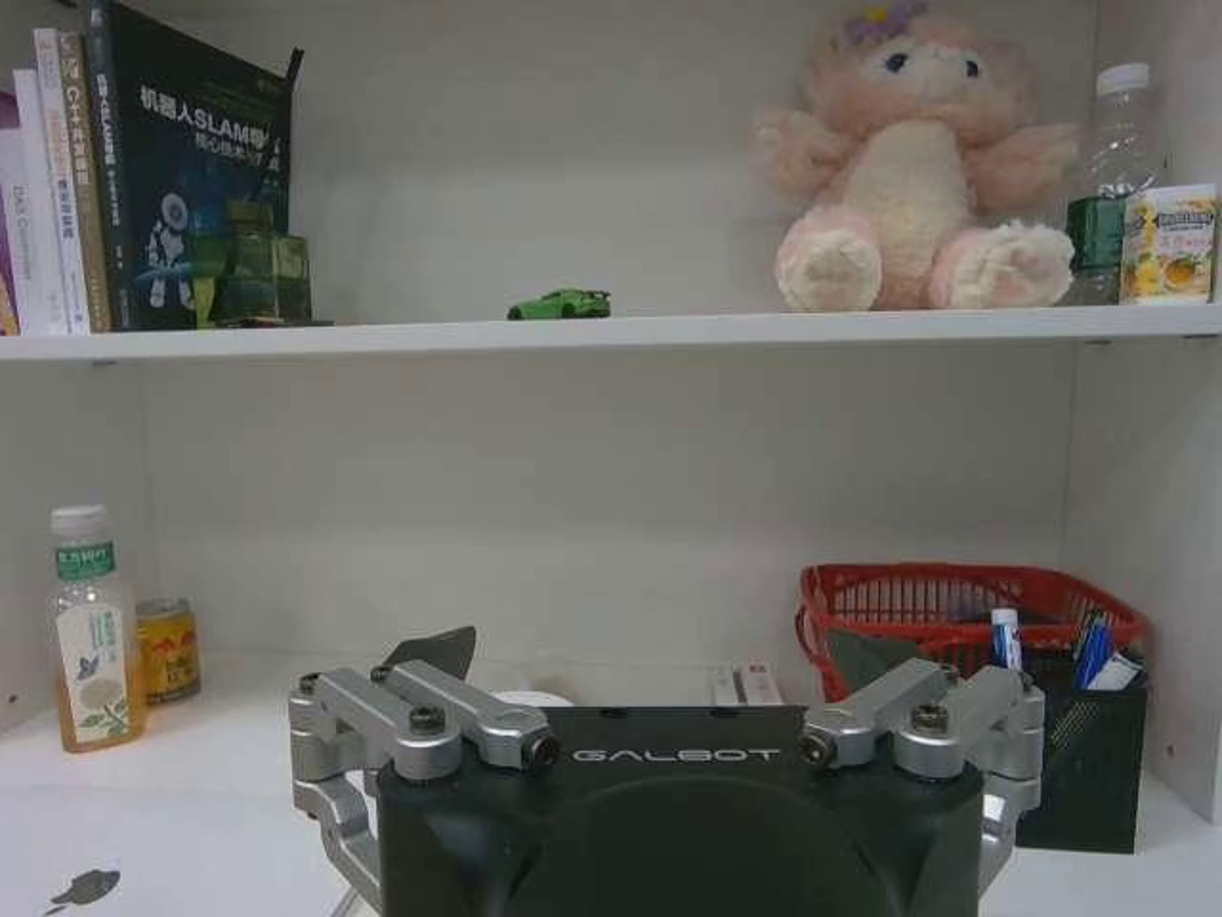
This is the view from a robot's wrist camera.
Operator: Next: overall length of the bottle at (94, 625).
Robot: About 208 mm.
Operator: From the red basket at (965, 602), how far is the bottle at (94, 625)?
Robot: About 776 mm.
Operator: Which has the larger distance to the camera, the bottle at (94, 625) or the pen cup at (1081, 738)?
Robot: The bottle.
